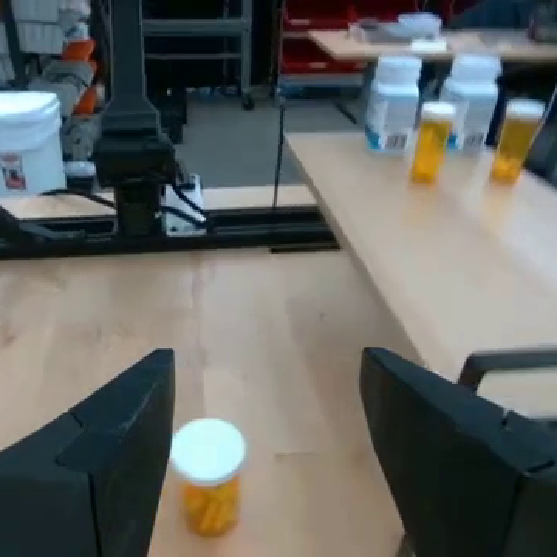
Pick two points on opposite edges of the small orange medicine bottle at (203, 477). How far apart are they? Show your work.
True size ≈ 3.4 cm
Edge pixels: (180, 477), (239, 477)
Apparent size = 239 - 180 = 59 px
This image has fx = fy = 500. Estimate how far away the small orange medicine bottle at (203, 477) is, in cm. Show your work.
Depth = focal length · true size / apparent size = 500 · 3.4 / 59 = 28.8 cm
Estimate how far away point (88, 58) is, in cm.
297.2
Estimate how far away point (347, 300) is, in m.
0.531
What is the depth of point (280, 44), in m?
4.090
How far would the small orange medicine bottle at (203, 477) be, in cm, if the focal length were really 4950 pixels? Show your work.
Depth = focal length · true size / apparent size = 4950 · 3.4 / 59 = 285.3 cm
